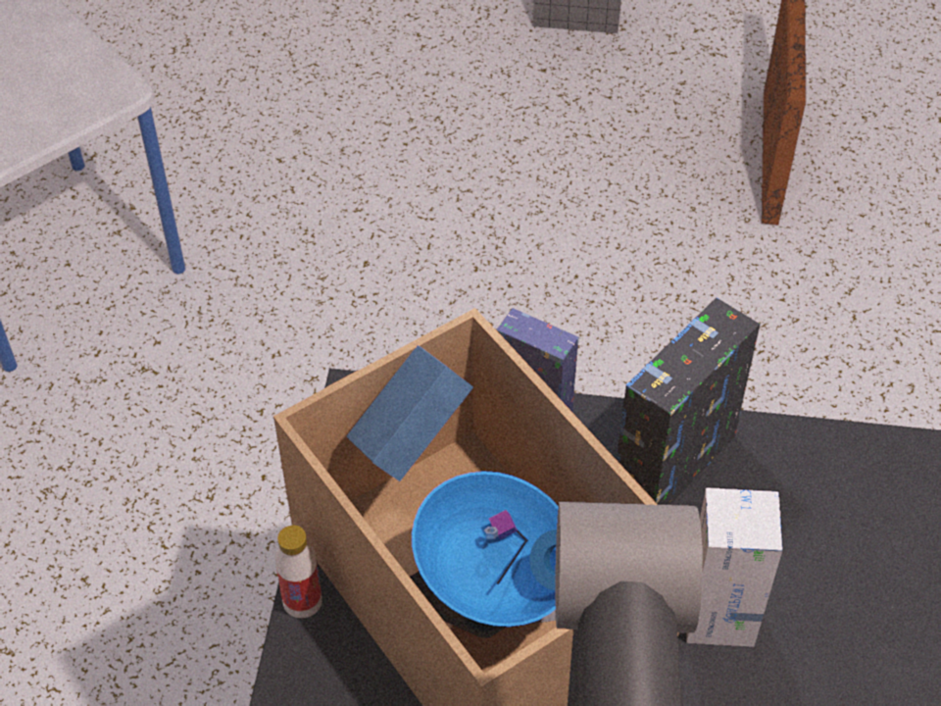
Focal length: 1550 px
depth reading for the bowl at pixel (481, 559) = 1.65 m
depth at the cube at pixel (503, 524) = 1.64 m
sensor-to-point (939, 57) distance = 3.48 m
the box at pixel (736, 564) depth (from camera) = 1.57 m
